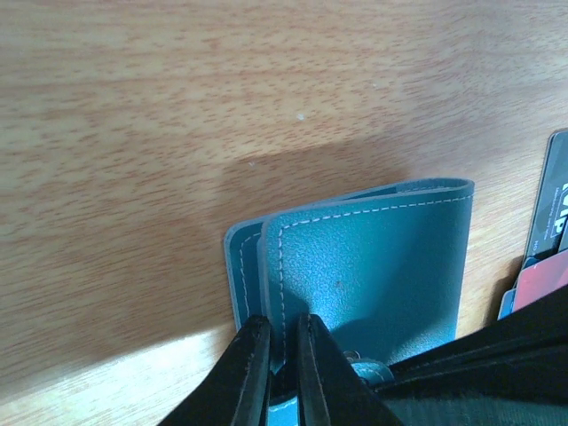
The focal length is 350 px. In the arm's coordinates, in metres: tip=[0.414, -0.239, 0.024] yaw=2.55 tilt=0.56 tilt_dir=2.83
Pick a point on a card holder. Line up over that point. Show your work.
Card holder: pixel (371, 259)
Spot straight below the gripper: (283, 333)
Error right in the image ≈ 0.025 m
Error up in the image ≈ 0.019 m
Image right, in the arm's axes = (cos(yaw), sin(yaw)) = (cos(2.55), sin(2.55)) = (-0.830, 0.558)
Image up, in the arm's axes = (-sin(yaw), cos(yaw)) = (-0.558, -0.830)
Move = error right × image right + error up × image up = 0.025 × (-0.830, 0.558) + 0.019 × (-0.558, -0.830) = (-0.031, -0.002) m
New position = tip + move = (0.414, -0.239) + (-0.031, -0.002) = (0.383, -0.241) m
Distance to move = √((-0.031)² + (-0.002)²) = 0.031 m
Lined up before moving (within 0.02 m)? 0.031 ≥ 0.02, so no
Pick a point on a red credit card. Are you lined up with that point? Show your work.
Red credit card: pixel (545, 277)
Spot straight below the gripper: (283, 333)
Error right in the image ≈ 0.165 m
Error up in the image ≈ -0.027 m, after correcting for the viewing angle (in raw pixels, the point is above the landing spot)
Image right, in the arm's axes = (cos(yaw), sin(yaw)) = (cos(2.55), sin(2.55)) = (-0.830, 0.558)
Image up, in the arm's axes = (-sin(yaw), cos(yaw)) = (-0.558, -0.830)
Move = error right × image right + error up × image up = 0.165 × (-0.830, 0.558) + (-0.027) × (-0.558, -0.830) = (-0.122, 0.114) m
New position = tip + move = (0.414, -0.239) + (-0.122, 0.114) = (0.292, -0.125) m
Distance to move = √((-0.122)² + 0.114²) = 0.167 m
Lined up (within 0.02 m)? 0.167 ≥ 0.02, so no
